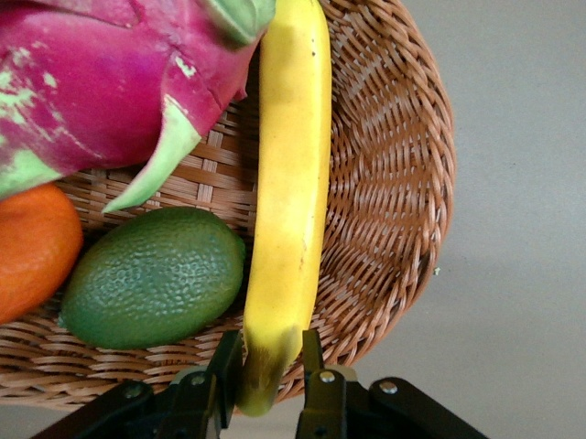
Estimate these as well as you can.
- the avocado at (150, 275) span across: 83 millimeters
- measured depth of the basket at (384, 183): 209 millimeters
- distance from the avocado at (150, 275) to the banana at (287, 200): 73 millimeters
